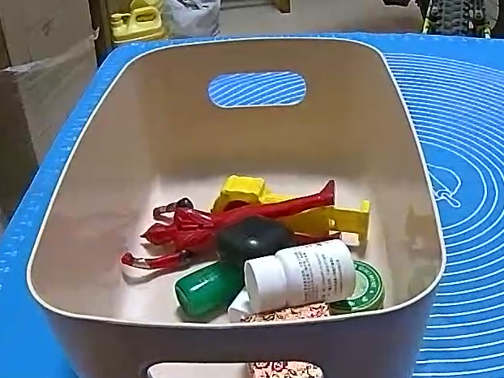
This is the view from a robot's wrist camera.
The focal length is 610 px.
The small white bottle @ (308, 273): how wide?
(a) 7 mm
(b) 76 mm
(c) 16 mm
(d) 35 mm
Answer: d
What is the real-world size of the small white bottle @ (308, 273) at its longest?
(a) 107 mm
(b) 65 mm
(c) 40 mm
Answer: b
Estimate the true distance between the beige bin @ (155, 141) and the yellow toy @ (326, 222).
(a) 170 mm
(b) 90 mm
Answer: a
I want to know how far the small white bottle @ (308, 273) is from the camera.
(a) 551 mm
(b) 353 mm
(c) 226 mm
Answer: b
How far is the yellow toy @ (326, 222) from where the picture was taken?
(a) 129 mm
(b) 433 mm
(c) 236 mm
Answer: b
